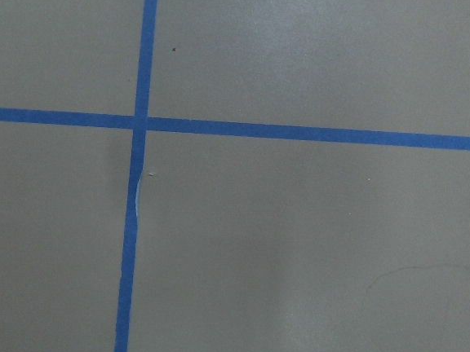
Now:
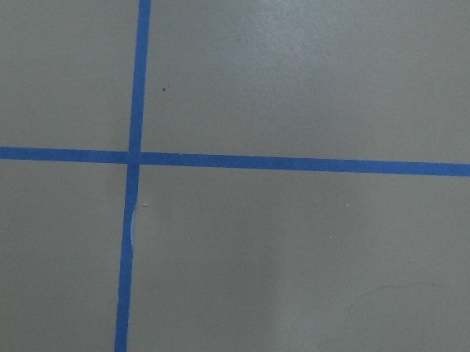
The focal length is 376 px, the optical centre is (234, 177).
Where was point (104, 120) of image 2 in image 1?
[109, 81]
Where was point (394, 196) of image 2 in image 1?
[419, 171]
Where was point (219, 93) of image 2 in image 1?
[233, 54]
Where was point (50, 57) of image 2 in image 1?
[51, 11]
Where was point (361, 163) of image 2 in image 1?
[386, 135]
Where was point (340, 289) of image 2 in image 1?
[358, 269]
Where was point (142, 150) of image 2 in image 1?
[149, 115]
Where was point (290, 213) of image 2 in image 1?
[307, 187]
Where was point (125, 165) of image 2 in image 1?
[130, 131]
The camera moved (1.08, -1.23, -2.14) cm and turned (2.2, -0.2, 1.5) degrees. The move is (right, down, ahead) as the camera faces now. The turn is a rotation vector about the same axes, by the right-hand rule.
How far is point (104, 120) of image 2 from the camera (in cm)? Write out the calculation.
In image 1: (109, 81)
Lens distortion: small
Without the rotation = (109, 81) rotated by (-2.2, 0.2, -1.5) degrees = (109, 100)
Disparity in y = 100 - 120 = -20 px
Pixels from centre = 100 - 177 = -77 px
Depth = (focal length · move down - pixels from centre · move ahead) / disparity = (376 · (-1.23) - (-77) · (-2.14)) / (-20) = (-462.48 - 164.78) / (-20) = -627.26 / (-20) = 31.4 cm
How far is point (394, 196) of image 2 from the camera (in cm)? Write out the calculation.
In image 1: (419, 171)
Lens distortion: small
Without the rotation = (419, 171) rotated by (-2.2, 0.2, -1.5) degrees = (421, 181)
Disparity in x = 421 - 394 = 27 px
Pixels from centre = 421 - 234 = 187 px
Depth = (focal length · move right - pixels from centre · move ahead) / disparity = (376 · 1.08 - 187 · (-2.14)) / 27 = (406.08 - (-400.18)) / 27 = 806.26 / 27 = 29.9 cm
